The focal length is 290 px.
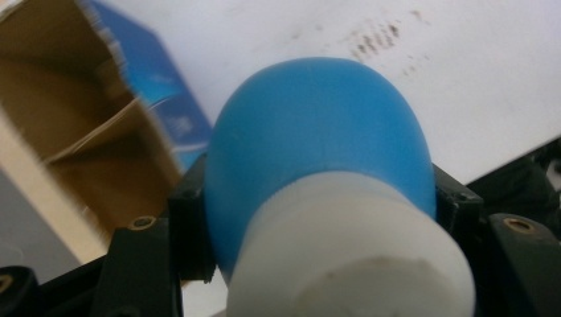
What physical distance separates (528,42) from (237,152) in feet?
1.51

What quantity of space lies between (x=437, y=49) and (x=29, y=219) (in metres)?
1.47

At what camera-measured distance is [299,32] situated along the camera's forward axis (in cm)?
36.1

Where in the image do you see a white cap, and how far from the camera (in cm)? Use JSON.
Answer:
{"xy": [351, 258], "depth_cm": 5.3}

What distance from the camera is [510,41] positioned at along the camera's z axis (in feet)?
1.20

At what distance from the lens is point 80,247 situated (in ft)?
1.47

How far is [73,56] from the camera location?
310 millimetres

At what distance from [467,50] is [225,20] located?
0.31 m

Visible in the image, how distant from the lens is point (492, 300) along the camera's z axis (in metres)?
0.07

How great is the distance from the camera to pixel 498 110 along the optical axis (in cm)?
38.7

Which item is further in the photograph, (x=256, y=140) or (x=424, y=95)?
(x=424, y=95)

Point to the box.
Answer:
[80,132]

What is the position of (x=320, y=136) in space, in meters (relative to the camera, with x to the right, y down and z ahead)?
(0.011, -0.006, 0.080)

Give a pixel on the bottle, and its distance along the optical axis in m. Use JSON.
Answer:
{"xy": [318, 144], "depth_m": 0.079}

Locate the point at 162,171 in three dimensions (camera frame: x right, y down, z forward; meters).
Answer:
(-0.162, 0.017, 0.392)

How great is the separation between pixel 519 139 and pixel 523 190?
176mm

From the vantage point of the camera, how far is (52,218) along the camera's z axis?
43.4 centimetres

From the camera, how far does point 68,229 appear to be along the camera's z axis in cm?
43.8

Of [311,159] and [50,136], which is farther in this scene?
[50,136]
